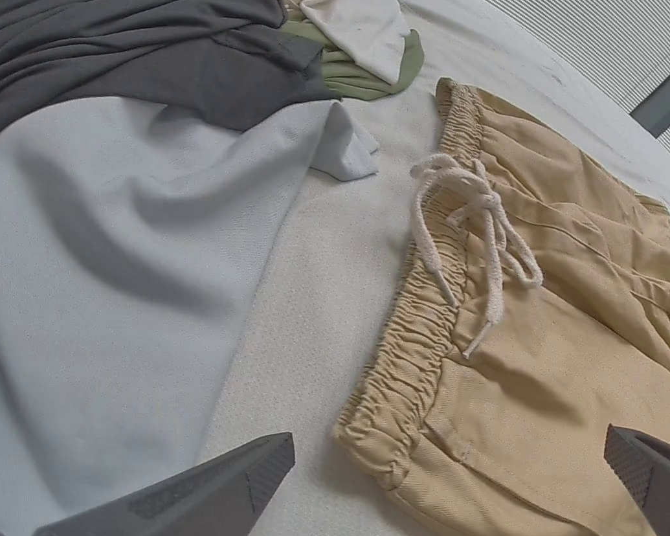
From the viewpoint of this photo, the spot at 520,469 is 0.115m away.
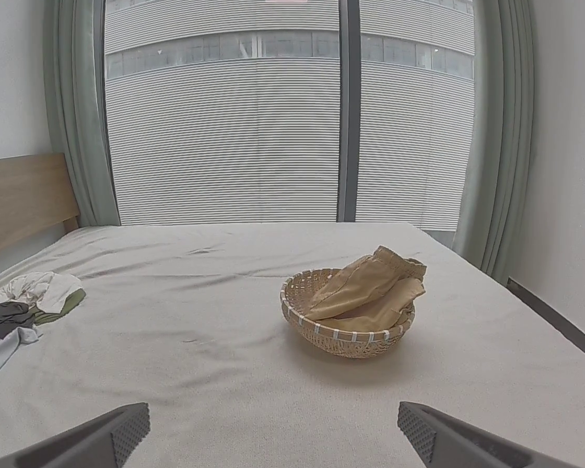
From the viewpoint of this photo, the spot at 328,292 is 0.529m away.
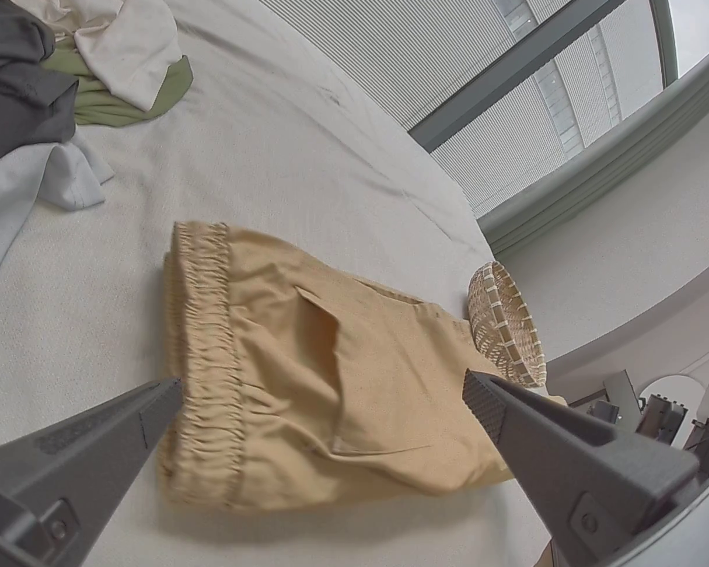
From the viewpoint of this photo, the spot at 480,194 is 1.643m away.
